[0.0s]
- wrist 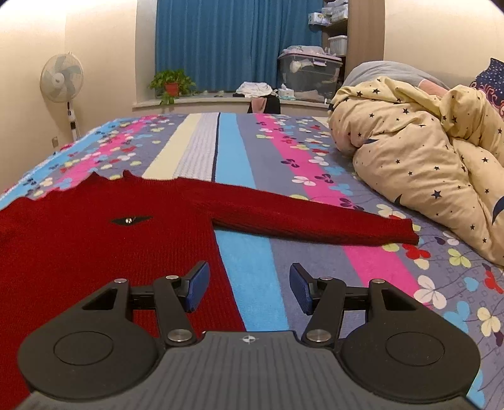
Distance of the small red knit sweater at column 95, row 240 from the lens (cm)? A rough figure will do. About 33 cm.
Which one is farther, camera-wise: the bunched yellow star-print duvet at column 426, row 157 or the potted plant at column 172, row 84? The potted plant.
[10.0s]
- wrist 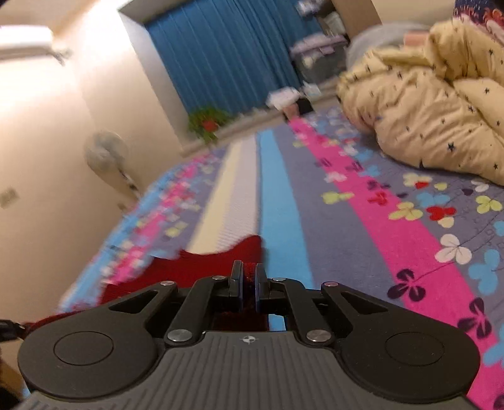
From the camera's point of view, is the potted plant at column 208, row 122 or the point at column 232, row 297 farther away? The potted plant at column 208, row 122.
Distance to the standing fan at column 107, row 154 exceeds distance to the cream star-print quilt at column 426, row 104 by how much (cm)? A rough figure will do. About 142 cm.
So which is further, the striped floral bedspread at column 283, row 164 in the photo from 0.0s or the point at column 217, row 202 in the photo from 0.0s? The striped floral bedspread at column 283, row 164 in the photo from 0.0s.
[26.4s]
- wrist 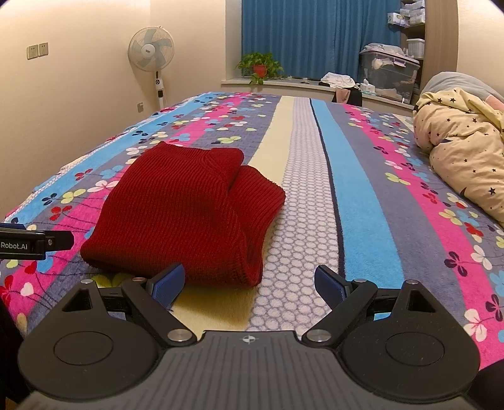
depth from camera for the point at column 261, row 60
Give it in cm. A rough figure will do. About 195 cm.
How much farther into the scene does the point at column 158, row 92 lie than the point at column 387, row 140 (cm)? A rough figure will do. About 102 cm.
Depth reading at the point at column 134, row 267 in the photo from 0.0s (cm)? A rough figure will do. About 29 cm.
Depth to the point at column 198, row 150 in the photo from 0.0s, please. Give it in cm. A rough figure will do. About 78 cm.
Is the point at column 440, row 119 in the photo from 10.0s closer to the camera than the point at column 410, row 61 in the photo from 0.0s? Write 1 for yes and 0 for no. 1
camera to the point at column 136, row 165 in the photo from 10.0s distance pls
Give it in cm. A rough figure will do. About 219 cm.
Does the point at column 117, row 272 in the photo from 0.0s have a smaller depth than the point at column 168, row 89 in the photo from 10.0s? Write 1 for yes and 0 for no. 1
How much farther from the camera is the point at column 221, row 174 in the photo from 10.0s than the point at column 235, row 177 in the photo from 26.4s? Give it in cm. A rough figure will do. 73 cm.
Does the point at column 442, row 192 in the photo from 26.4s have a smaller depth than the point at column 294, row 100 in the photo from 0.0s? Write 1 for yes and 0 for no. 1
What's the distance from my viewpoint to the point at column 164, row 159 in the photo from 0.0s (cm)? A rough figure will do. About 71 cm.
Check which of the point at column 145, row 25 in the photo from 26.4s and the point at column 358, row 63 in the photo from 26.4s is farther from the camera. The point at column 358, row 63 in the photo from 26.4s.
